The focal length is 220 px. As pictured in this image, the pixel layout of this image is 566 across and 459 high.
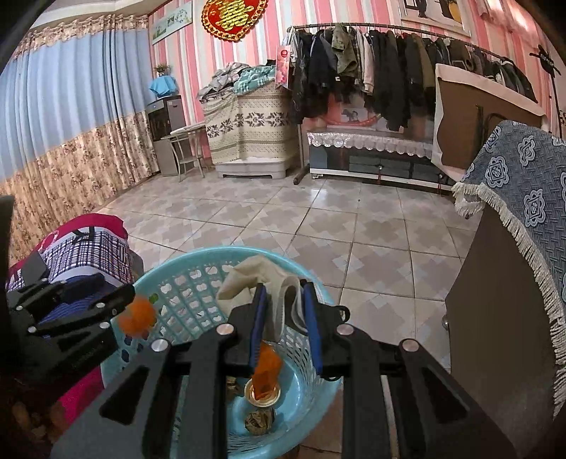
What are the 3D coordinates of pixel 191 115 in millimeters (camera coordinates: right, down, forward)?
(-1133, -1447, 2239)

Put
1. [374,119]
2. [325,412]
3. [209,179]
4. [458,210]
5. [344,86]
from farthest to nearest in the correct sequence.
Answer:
[209,179] → [374,119] → [344,86] → [458,210] → [325,412]

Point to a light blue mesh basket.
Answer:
(170, 282)

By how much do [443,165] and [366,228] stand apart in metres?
0.724

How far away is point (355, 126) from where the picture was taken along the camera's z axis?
170.4 centimetres

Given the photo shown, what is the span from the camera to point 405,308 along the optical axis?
68.8 cm

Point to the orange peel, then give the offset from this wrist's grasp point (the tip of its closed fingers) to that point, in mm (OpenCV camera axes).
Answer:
(136, 316), offset (-152, 50, 45)

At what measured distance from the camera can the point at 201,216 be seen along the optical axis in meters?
1.425

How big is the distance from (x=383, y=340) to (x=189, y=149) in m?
2.631

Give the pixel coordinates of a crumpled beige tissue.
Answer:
(255,279)

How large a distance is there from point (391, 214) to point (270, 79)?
1.298 m

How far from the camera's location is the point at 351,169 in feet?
5.355

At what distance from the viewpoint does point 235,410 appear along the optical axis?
271 millimetres

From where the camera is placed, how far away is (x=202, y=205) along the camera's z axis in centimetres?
156.5

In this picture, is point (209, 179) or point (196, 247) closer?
point (196, 247)

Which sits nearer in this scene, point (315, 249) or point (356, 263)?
point (356, 263)

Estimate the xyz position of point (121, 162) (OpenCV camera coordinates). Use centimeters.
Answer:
(-200.2, -86.7, 203.8)

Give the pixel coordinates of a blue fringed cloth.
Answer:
[524, 198]

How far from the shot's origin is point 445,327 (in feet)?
1.851

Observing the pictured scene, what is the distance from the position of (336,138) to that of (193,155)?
1.720m

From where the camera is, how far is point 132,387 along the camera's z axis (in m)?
0.042
